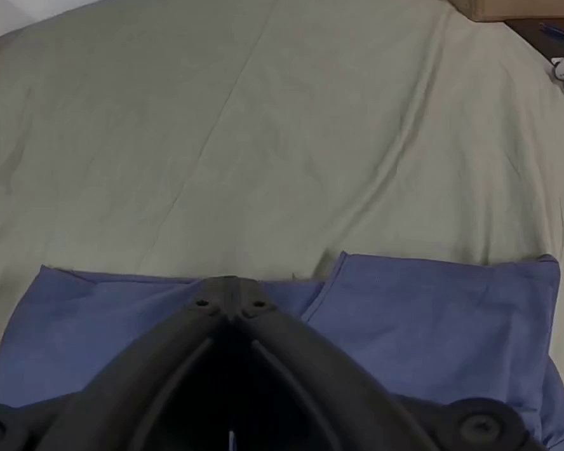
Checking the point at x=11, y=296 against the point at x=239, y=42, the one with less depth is the point at x=11, y=296.
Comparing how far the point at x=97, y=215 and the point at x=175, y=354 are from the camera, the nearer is the point at x=175, y=354.
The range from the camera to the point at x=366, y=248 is 304 mm.
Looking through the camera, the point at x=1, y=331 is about 280 mm away.
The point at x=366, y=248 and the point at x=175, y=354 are 246 mm apart.
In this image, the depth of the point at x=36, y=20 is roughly 966 mm.
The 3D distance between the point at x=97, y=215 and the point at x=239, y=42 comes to 384 mm.
